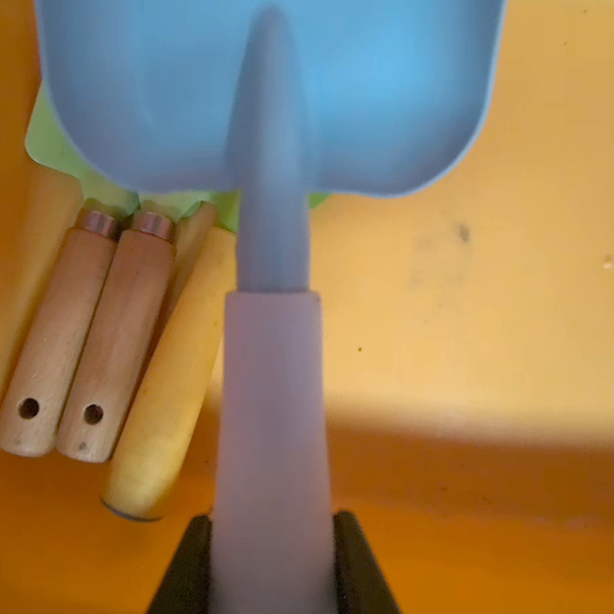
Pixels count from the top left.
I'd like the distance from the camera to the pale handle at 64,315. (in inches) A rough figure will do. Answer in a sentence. The pale handle at 64,315 lies at roughly 7in from the camera.
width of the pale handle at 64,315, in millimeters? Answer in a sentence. A grasp on the pale handle at 64,315 requires a jaw opening of about 19mm.
